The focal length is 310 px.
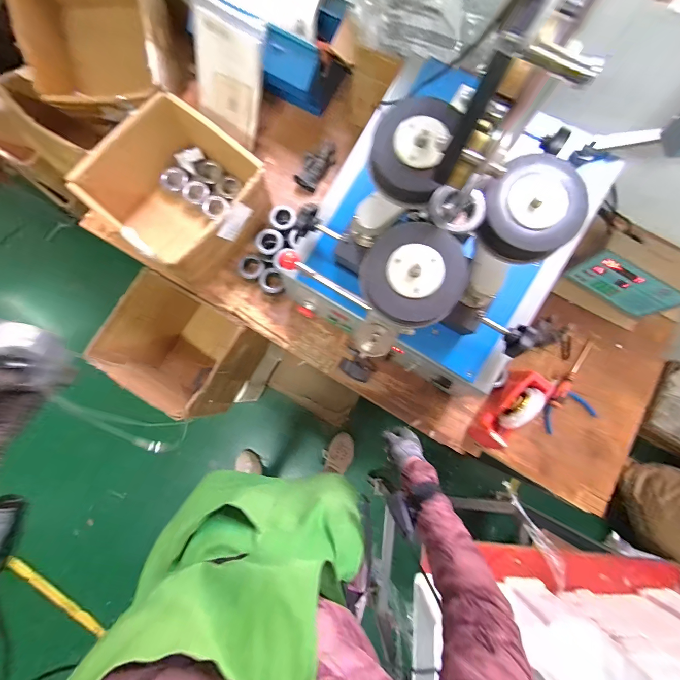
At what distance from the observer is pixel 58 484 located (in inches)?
46.40

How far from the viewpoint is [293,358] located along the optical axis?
4.557ft

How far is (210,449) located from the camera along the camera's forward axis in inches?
56.67

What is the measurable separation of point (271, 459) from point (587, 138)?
4.897ft

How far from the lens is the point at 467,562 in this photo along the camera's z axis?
388mm

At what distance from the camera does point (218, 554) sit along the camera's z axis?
41.6cm

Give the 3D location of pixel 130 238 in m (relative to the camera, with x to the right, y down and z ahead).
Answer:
(-0.462, -0.224, 0.674)

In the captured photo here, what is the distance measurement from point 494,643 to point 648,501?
143.2cm

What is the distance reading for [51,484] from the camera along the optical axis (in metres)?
1.16

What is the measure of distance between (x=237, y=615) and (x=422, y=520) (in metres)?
0.30

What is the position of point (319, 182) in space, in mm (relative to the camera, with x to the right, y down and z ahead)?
(-60, -460, 894)

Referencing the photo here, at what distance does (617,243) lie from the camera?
2.780 ft

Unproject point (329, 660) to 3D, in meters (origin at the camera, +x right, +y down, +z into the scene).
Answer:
(-0.008, 0.239, 0.229)

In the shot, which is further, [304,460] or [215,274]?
[304,460]

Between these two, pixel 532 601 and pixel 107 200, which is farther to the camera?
pixel 107 200

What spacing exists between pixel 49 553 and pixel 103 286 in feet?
4.22

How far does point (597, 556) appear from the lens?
2.359ft

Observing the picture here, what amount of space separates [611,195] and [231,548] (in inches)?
46.63

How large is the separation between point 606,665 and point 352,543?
19.13 inches

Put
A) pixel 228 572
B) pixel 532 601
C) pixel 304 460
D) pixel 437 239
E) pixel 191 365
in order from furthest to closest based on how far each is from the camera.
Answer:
1. pixel 304 460
2. pixel 191 365
3. pixel 532 601
4. pixel 437 239
5. pixel 228 572

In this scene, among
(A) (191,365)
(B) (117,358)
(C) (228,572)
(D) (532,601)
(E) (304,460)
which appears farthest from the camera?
(E) (304,460)

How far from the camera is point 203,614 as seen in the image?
0.915 feet
